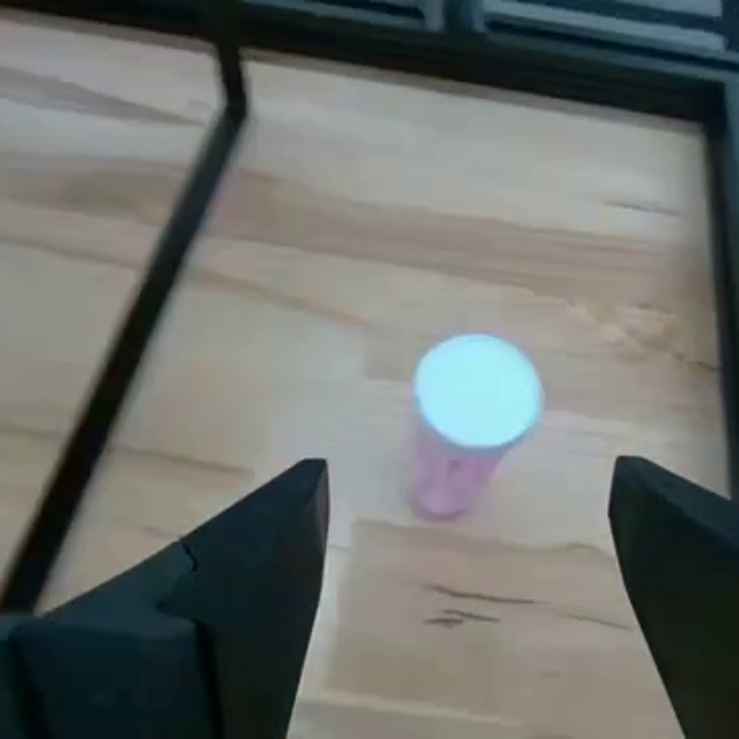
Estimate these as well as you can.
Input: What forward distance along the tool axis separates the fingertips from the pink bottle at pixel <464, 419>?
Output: approx. 2.6 centimeters
